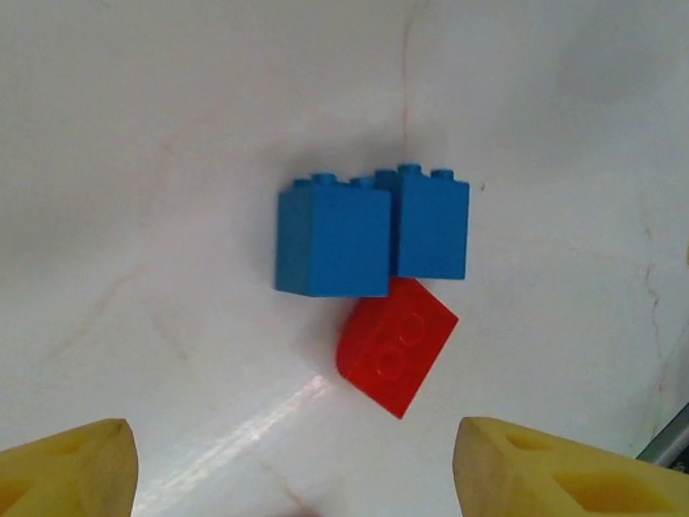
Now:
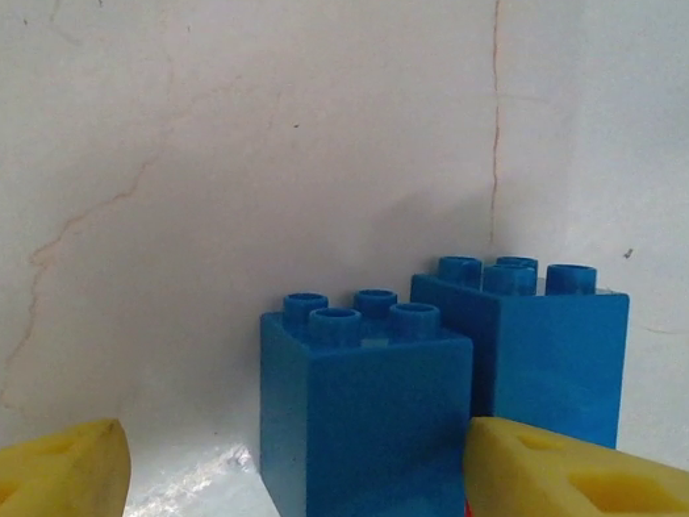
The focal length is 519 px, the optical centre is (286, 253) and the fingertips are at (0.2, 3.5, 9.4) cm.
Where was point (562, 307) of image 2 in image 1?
[435, 184]
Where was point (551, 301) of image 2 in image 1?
[429, 180]
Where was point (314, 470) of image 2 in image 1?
[314, 247]
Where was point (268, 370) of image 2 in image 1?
[283, 222]
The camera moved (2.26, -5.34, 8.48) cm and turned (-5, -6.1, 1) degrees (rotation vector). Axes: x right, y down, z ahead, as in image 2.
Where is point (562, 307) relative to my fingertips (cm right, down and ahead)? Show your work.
Match in image 1: (435, 184)
Lens distortion: small
With the camera's turn undone = (435, 184) rotated by (5, 6.1, -1) degrees = (498, 130)
Parallax in y = 130 − 307 = -177 px
Pixels from centre = 130 − 253 = -123 px
Depth = (focal length × move down − pixels from centre × move ahead) / parallax = (519 × (-5.34) − (-123) × 8.48) / (-177) = (-2771.46 − (-1043.04)) / (-177) = -1728.42 / (-177) = 9.8 cm
Right of the camera = (x − centre x) × depth / focal length = (562 − 286) × 9.8 / 519 = 5.2 cm
Down from the camera = (y − centre y) × depth / focal length = (307 − 253) × 9.8 / 519 = 1.0 cm
Offset = (right, down, depth) − fingertips = (5.2, 1.0, 9.8) − (0.2, 3.5, 9.4) = (5.0, -2.5, 0.4) cm
Between the fingers? no
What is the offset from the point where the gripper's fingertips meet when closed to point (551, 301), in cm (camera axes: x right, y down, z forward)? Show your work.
Match in image 1: (429, 180)
Lens distortion: small
With the camera's turn undone = (429, 180) rotated by (5, 6.1, -1) degrees = (492, 126)
Parallax in y = 126 − 301 = -175 px
Pixels from centre = 126 − 253 = -127 px
Depth = (focal length × move down − pixels from centre × move ahead) / parallax = (519 × (-5.34) − (-127) × 8.48) / (-175) = (-2771.46 − (-1076.96)) / (-175) = -1694.5 / (-175) = 9.7 cm
Right of the camera = (x − centre x) × depth / focal length = (551 − 286) × 9.7 / 519 = 5.0 cm
Down from the camera = (y − centre y) × depth / focal length = (301 − 253) × 9.7 / 519 = 0.9 cm
Offset = (right, down, depth) − fingertips = (5.0, 0.9, 9.7) − (0.2, 3.5, 9.4) = (4.8, -2.6, 0.3) cm
Between the fingers? no
